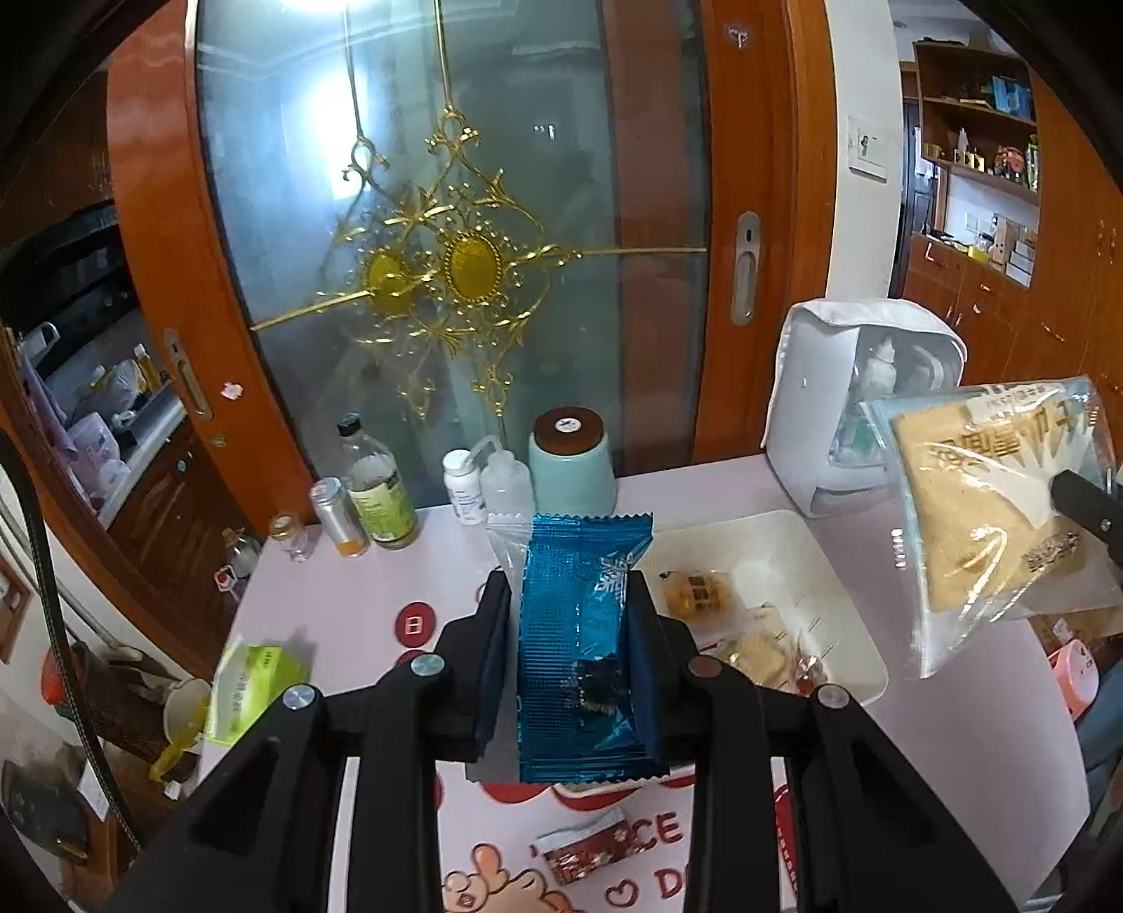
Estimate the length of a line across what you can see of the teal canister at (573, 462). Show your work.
Physical span ≈ 9.9 cm
Edge pixels: (530, 470), (611, 456)
Span in the image = √((611 − 530)² + (470 − 456)²) = 82 px
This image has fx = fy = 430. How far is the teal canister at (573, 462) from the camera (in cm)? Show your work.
Depth = focal length × physical span / span in the image = 430 × 9.9 / 82 = 51.9 cm
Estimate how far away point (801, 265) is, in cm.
46.3
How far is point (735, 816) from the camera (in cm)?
4.1
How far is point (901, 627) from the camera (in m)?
0.388
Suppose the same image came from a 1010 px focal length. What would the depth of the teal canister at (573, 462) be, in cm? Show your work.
Depth = focal length × physical span / span in the image = 1010 × 9.9 / 82 = 121.9 cm
